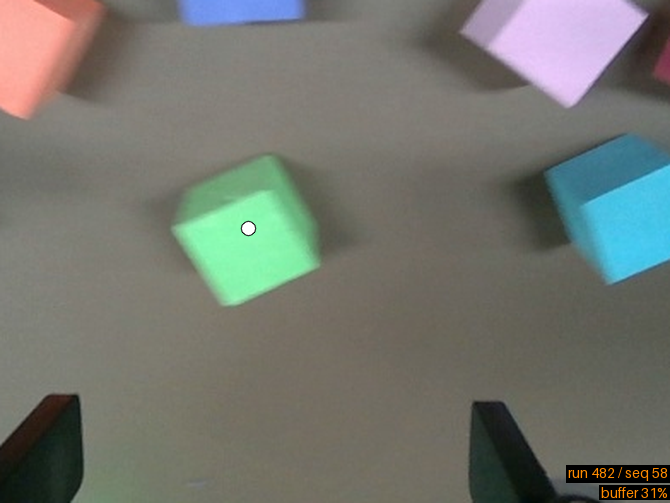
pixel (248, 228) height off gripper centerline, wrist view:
up by 1.7 cm
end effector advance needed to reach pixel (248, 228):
22.2 cm
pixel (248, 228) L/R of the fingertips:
left
